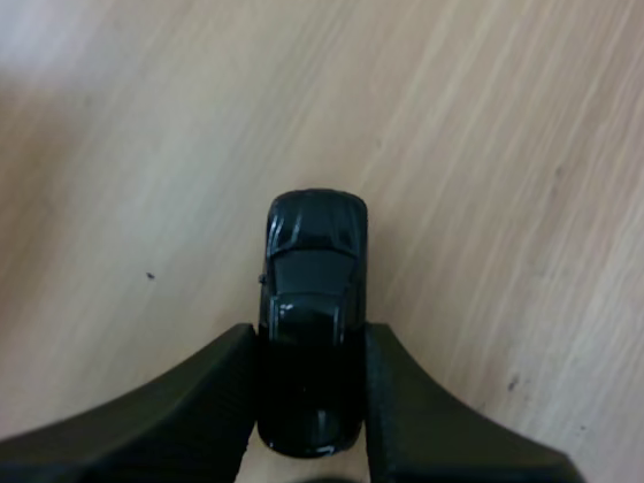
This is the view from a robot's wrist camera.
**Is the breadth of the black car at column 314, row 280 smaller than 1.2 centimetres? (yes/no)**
No

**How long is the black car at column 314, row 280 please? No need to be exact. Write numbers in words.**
Seven centimetres

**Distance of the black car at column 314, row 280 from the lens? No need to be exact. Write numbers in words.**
Eleven centimetres

